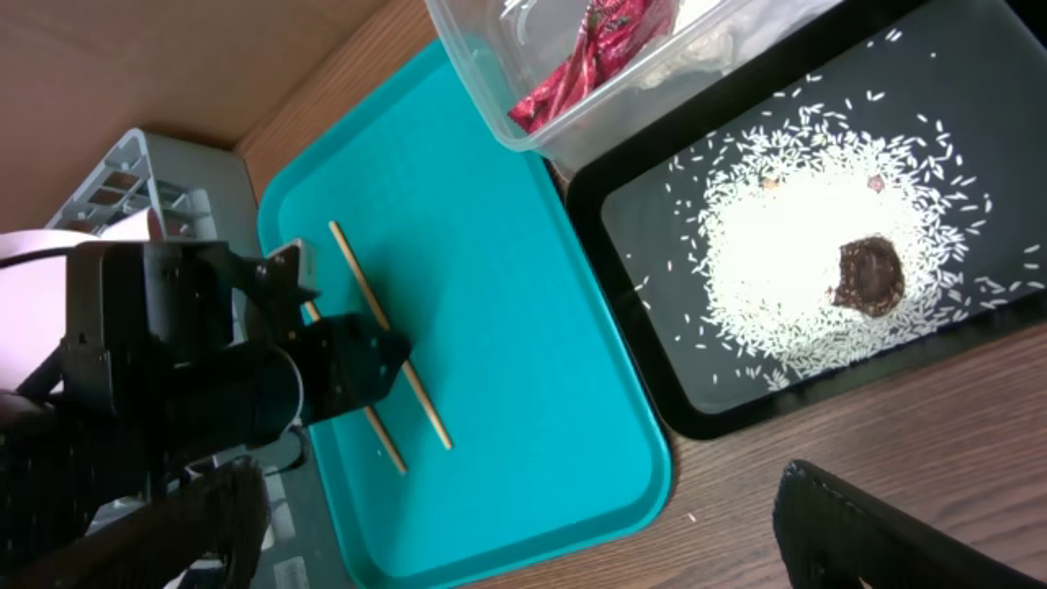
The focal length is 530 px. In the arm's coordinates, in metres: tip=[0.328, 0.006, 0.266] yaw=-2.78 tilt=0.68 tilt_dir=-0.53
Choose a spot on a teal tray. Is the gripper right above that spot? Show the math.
Teal tray: at (547, 485)
Where the gripper would land: (716, 380)
Offset right in the image ≈ -0.118 m
Offset up in the image ≈ -0.080 m
Image right, in the arm's axes = (cos(yaw), sin(yaw)) = (cos(-2.78), sin(-2.78)) = (-0.935, -0.354)
Image up, in the arm's axes = (-sin(yaw), cos(yaw)) = (0.354, -0.935)
Move = offset right × image right + offset up × image up = -0.118 × (-0.935, -0.354) + (-0.080) × (0.354, -0.935) = (0.082, 0.117) m
Goal = tip + move = (0.328, 0.006) + (0.082, 0.117) = (0.410, 0.123) m
Distance to move = √(0.082² + 0.117²) = 0.143 m
Lined up (within 0.02 m)? 0.143 ≥ 0.02, so no
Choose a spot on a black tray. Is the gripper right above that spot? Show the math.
Black tray: at (1005, 90)
Where the gripper would land: (716, 380)
Offset right in the image ≈ 0.148 m
Offset up in the image ≈ 0.158 m
Image right, in the arm's axes = (cos(yaw), sin(yaw)) = (cos(-2.78), sin(-2.78)) = (-0.935, -0.354)
Image up, in the arm's axes = (-sin(yaw), cos(yaw)) = (0.354, -0.935)
Move = offset right × image right + offset up × image up = 0.148 × (-0.935, -0.354) + 0.158 × (0.354, -0.935) = (-0.082, -0.200) m
Goal = tip + move = (0.328, 0.006) + (-0.082, -0.200) = (0.246, -0.194) m
Distance to move = √((-0.082)² + (-0.200)²) = 0.216 m
Lined up (within 0.02 m)? 0.216 ≥ 0.02, so no
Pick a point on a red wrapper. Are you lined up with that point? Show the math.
Red wrapper: at (619, 26)
Where the gripper would land: (716, 380)
Offset right in the image ≈ -0.043 m
Offset up in the image ≈ 0.215 m
Image right, in the arm's axes = (cos(yaw), sin(yaw)) = (cos(-2.78), sin(-2.78)) = (-0.935, -0.354)
Image up, in the arm's axes = (-sin(yaw), cos(yaw)) = (0.354, -0.935)
Move = offset right × image right + offset up × image up = -0.043 × (-0.935, -0.354) + 0.215 × (0.354, -0.935) = (0.116, -0.186) m
Goal = tip + move = (0.328, 0.006) + (0.116, -0.186) = (0.444, -0.180) m
Distance to move = √(0.116² + (-0.186)²) = 0.219 m
Lined up (within 0.02 m)? 0.219 ≥ 0.02, so no
